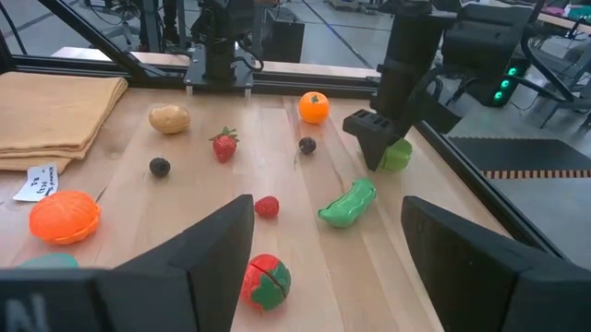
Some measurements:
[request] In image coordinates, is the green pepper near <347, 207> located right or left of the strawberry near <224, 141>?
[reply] right
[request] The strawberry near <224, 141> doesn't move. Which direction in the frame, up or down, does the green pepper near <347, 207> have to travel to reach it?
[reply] up
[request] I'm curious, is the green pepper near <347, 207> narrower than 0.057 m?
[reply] yes
